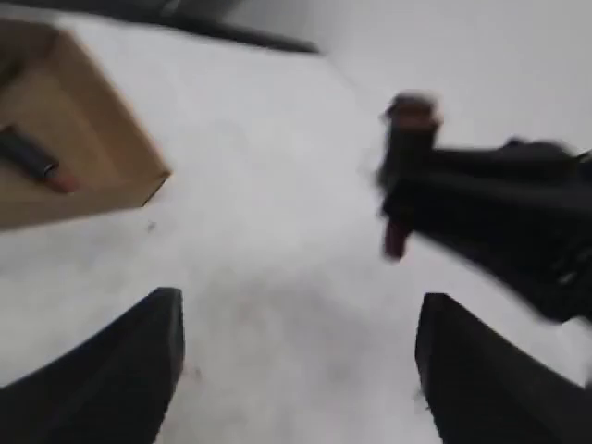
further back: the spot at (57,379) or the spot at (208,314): the spot at (208,314)
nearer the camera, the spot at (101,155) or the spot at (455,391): the spot at (455,391)
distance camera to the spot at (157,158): 308 millimeters
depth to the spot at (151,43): 500 millimeters
